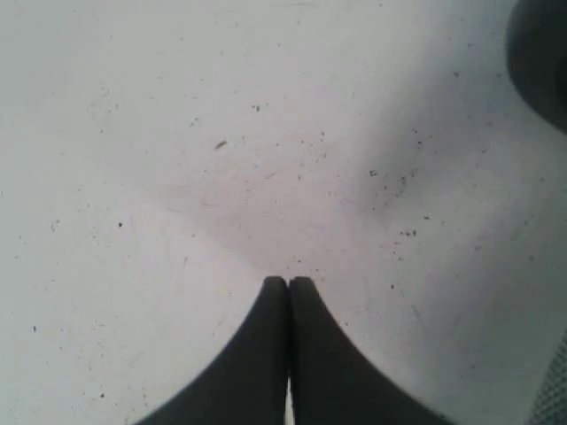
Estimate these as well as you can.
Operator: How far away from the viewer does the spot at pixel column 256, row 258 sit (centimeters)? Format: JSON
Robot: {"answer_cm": 14.4}
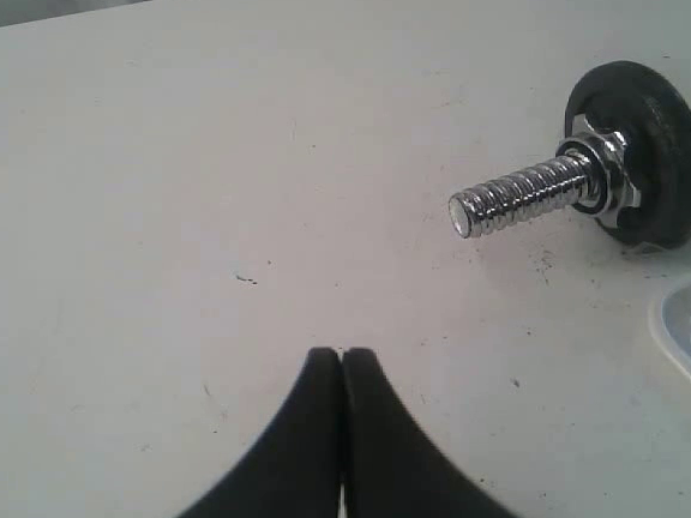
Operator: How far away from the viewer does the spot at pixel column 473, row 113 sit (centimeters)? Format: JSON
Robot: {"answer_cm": 39.8}
